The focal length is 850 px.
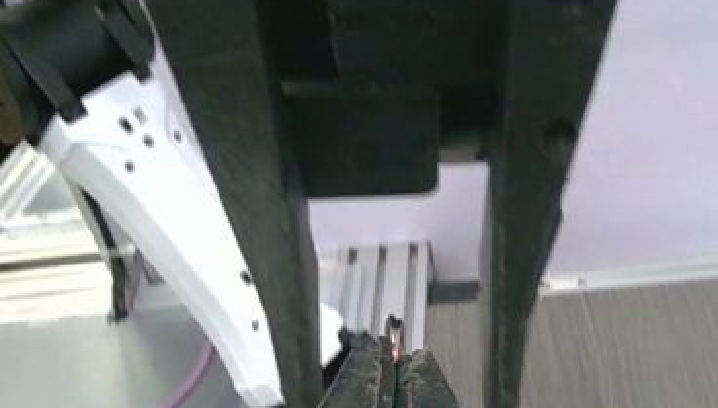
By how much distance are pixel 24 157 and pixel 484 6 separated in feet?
3.584

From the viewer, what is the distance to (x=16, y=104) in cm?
43.9

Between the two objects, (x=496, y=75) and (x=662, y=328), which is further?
(x=662, y=328)

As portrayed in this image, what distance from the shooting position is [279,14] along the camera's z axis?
20.1 centimetres

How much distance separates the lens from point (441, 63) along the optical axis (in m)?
0.199

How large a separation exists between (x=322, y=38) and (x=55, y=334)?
2.269 feet

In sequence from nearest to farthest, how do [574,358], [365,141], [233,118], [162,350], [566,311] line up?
1. [233,118]
2. [365,141]
3. [574,358]
4. [566,311]
5. [162,350]

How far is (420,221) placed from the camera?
0.815 meters

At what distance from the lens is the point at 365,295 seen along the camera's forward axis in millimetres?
773

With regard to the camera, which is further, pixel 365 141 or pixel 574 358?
pixel 574 358

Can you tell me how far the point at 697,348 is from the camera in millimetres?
634

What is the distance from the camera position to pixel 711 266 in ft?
2.339

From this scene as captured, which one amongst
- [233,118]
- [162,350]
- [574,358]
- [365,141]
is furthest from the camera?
[162,350]

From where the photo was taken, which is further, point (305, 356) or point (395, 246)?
point (395, 246)

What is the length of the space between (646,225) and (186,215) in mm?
490

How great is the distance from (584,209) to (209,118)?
2.133 feet

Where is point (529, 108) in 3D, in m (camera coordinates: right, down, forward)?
(0.037, -0.020, 0.183)

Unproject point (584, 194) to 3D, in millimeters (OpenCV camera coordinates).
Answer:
(211, -8, 778)

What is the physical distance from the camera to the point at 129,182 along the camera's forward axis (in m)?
0.455

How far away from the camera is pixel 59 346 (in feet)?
2.620

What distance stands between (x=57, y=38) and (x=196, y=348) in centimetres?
37.4

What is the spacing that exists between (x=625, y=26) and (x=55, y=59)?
1.469ft

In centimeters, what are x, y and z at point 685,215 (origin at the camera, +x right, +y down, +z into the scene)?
(30.9, 1.1, 77.9)
